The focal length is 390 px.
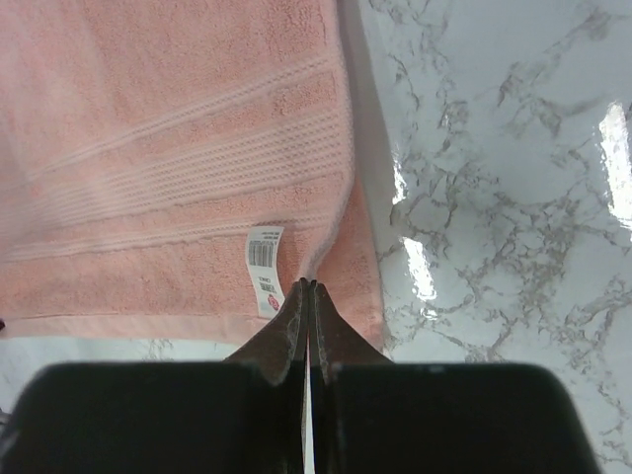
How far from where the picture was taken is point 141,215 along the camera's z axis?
250 millimetres

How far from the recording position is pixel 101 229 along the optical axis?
27.6cm

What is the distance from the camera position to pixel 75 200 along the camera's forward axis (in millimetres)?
280

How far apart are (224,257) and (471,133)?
0.143m

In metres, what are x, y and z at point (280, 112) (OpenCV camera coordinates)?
(-0.016, -0.059, 0.180)

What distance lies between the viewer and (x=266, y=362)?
7.5cm

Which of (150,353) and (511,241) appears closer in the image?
(511,241)

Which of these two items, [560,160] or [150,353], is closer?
[560,160]

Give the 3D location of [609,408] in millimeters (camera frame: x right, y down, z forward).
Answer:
(120, 69, 156)

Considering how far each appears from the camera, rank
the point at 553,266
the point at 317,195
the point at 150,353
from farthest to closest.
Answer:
the point at 150,353 → the point at 317,195 → the point at 553,266

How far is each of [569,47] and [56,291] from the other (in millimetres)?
359

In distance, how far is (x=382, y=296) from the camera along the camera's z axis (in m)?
0.191

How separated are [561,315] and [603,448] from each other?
0.063m

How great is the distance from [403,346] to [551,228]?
0.292 ft

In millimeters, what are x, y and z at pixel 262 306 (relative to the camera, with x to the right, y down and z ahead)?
(-29, 38, 216)

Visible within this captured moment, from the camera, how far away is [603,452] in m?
0.162

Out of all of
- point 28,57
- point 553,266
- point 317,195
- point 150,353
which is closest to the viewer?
point 553,266

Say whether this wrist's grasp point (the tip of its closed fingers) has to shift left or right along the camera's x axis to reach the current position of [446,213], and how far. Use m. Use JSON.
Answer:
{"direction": "right", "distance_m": 0.058}

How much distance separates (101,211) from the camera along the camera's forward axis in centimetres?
27.1

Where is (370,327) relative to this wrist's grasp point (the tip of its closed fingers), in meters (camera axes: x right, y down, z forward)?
(0.031, 0.025, 0.048)

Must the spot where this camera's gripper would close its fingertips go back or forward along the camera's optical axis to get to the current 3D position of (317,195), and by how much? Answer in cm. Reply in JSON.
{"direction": "forward", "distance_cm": 3.6}

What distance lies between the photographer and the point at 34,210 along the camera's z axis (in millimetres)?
306

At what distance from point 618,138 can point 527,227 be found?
4.1cm

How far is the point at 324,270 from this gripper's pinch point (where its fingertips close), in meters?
0.041

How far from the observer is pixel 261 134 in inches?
7.40

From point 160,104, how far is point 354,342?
0.184m
